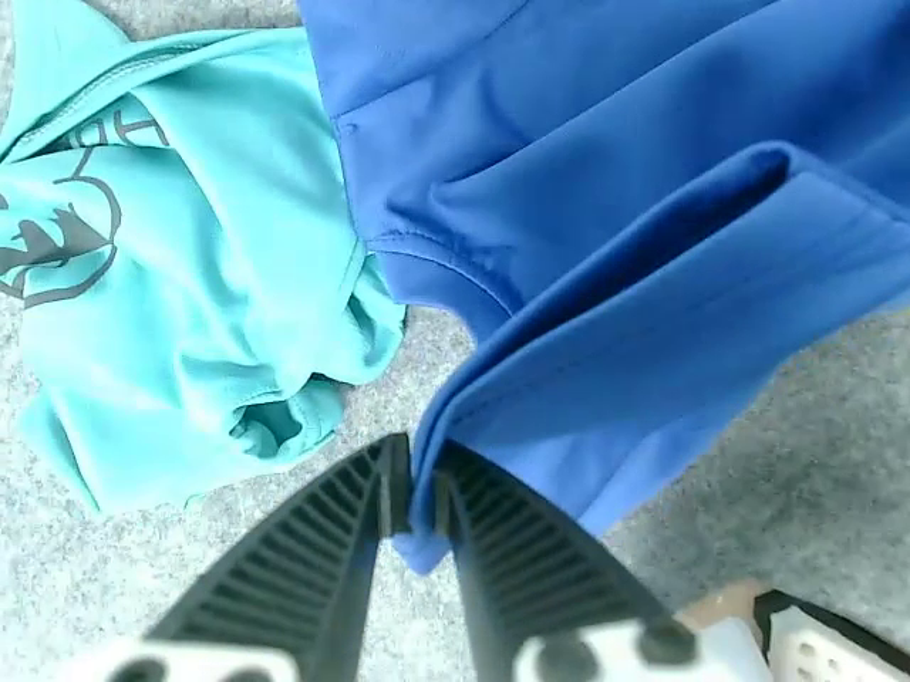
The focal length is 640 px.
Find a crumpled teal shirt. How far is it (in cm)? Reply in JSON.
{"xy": [185, 311], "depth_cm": 22.9}
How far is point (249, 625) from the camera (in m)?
0.08
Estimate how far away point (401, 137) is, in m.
0.22
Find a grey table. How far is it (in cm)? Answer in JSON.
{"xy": [796, 469], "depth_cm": 22.9}
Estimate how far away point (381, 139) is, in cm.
21.9
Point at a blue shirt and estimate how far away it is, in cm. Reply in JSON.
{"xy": [613, 215], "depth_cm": 20.2}
